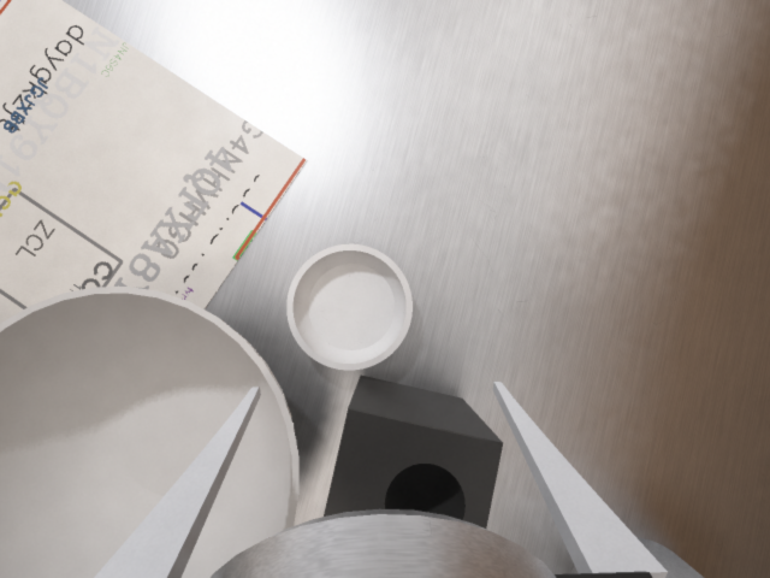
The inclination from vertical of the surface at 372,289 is 90°.
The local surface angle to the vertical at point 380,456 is 90°.
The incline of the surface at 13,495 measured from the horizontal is 56°.
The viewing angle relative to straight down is 4°.
